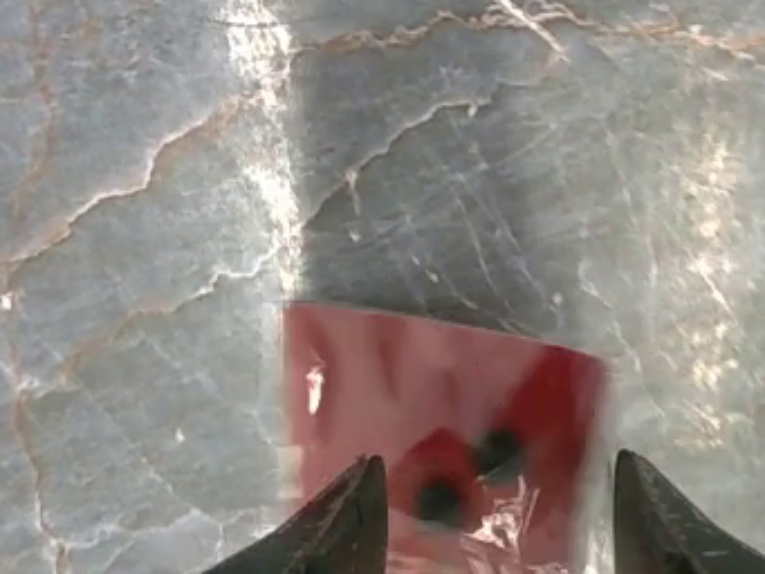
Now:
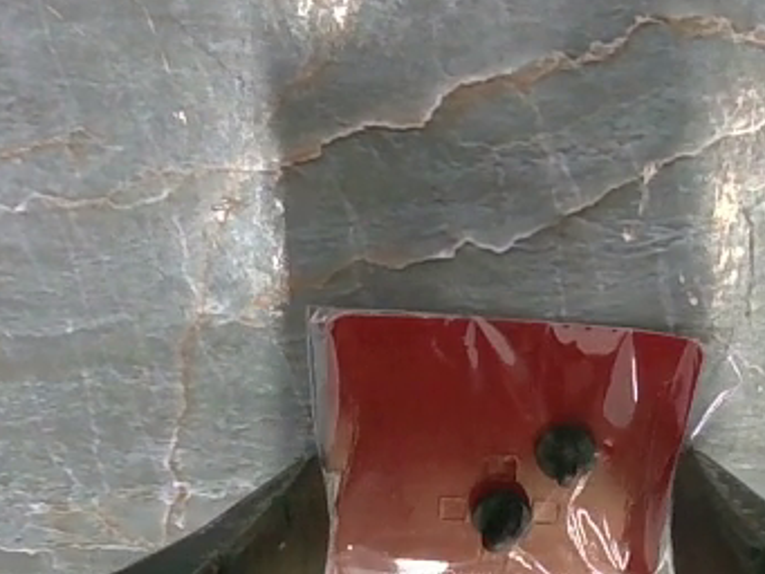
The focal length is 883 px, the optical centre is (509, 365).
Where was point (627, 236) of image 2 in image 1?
[354, 236]
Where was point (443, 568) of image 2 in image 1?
hidden
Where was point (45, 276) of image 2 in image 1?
out of view
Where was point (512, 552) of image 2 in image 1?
hidden
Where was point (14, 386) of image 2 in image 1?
out of view
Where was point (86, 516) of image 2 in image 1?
out of view
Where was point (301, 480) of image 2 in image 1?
on the gripper
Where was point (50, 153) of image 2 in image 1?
out of view
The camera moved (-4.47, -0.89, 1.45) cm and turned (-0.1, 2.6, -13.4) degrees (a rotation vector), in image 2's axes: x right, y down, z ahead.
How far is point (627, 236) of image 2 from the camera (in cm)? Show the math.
Match in image 1: (354, 236)
Lens distortion: small
Without the rotation = (354, 236) rotated by (0.1, -2.6, 13.4) degrees = (347, 196)
Shift in x = 347 - 627 = -280 px
Pixels from centre = 347 - 509 = -162 px
Depth = (focal length × move right - pixels from centre × move ahead) / shift = (883 × (-4.47) - (-162) × 1.45) / (-280) = (-3947.01 - (-234.9)) / (-280) = -3712.11 / (-280) = 13.3 cm
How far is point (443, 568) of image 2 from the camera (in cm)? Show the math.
Match in image 1: hidden, so can't triangulate
Depth by eye ≈ 15.2 cm
